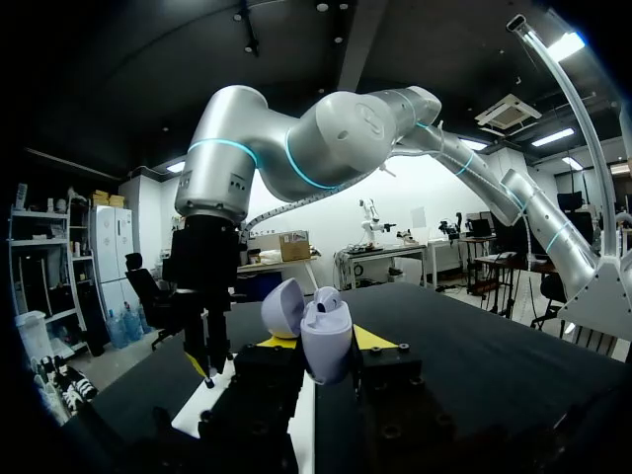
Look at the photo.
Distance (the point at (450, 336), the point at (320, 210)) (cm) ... 293.9
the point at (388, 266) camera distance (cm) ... 319.0
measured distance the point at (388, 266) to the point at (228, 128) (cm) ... 319.7
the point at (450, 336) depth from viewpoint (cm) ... 28.5
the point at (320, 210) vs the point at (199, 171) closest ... point at (199, 171)
